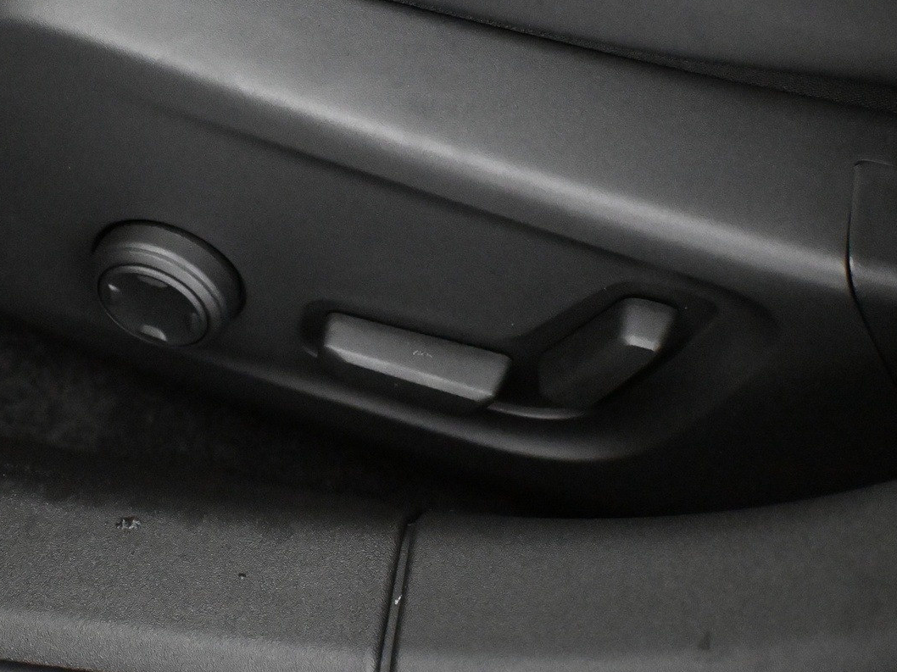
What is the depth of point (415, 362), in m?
0.506
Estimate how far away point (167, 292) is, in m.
0.522
